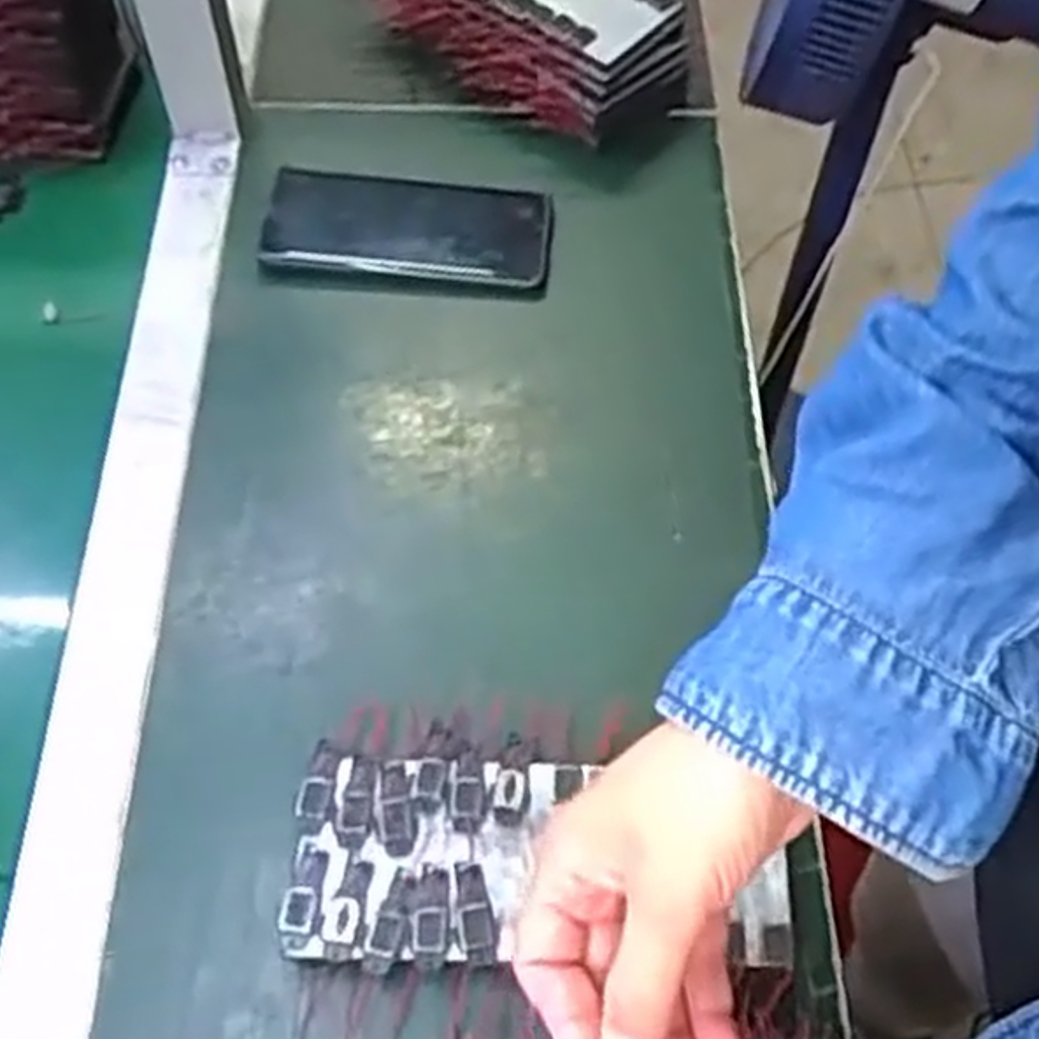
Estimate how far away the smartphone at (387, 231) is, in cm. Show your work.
Edge pixels: (263, 220), (552, 248)
Physical size parallel to the image plane ≈ 16.9 cm
Size in pixels = √((552 − 263)² + (248 − 220)²) = 290 px
Focal length ≈ 1240 px
Depth = focal length × physical size / size in pixels = 1240 × 16.9 / 290 = 72.3 cm
